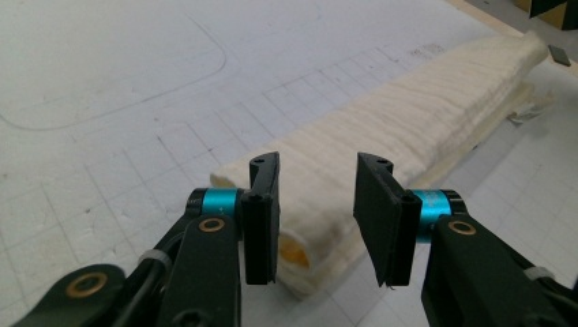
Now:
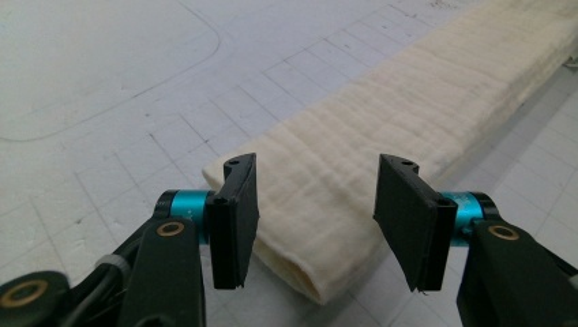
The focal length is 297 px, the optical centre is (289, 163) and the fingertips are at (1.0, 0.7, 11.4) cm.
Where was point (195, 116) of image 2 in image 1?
[201, 126]
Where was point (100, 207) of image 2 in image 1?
[108, 200]
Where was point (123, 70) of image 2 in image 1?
[134, 74]
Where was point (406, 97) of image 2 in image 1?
[381, 118]
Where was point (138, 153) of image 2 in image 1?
[146, 153]
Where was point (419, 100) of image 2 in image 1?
[391, 121]
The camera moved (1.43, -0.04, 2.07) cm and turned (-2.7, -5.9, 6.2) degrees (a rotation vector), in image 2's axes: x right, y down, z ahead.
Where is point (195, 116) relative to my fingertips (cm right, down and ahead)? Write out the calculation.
In image 1: (201, 126)
Lens distortion: small
Without the rotation = (201, 126) rotated by (2.7, 5.9, -6.2) degrees = (229, 121)
Disparity in x = 229 − 195 = 34 px
Pixels from centre = 229 − 289 = -60 px
Depth = (focal length × move right − pixels from centre × move ahead) ÷ disparity = (297 × 1.43 − (-60) × 2.07) ÷ 34 = (424.71 − (-124.2)) ÷ 34 = 548.91 ÷ 34 = 16.1 cm
Right of the camera = (x − centre x) × depth ÷ focal length = (195 − 289) × 16.1 ÷ 297 = -5.1 cm
Down from the camera = (y − centre y) × depth ÷ focal length = (116 − 163) × 16.1 ÷ 297 = -2.5 cm
Offset = (right, down, depth) − fingertips = (-5.1, -2.5, 16.1) − (1.0, 0.7, 11.4) = (-6.1, -3.2, 4.7) cm
Is that point where the fingertips would close? no
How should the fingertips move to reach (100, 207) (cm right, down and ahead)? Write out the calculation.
In image 1: (108, 200)
Lens distortion: small
Without the rotation = (108, 200) rotated by (2.7, 5.9, -6.2) degrees = (152, 201)
Disparity in x = 152 − 100 = 52 px
Pixels from centre = 152 − 289 = -137 px
Depth = (focal length × move right − pixels from centre × move ahead) ÷ disparity = (297 × 1.43 − (-137) × 2.07) ÷ 52 = (424.71 − (-283.59)) ÷ 52 = 708.3 ÷ 52 = 13.6 cm
Right of the camera = (x − centre x) × depth ÷ focal length = (100 − 289) × 13.6 ÷ 297 = -8.7 cm
Down from the camera = (y − centre y) × depth ÷ focal length = (207 − 163) × 13.6 ÷ 297 = 2.0 cm
Offset = (right, down, depth) − fingertips = (-8.7, 2.0, 13.6) − (1.0, 0.7, 11.4) = (-9.7, 1.3, 2.2) cm
Is that point where the fingertips would close? no
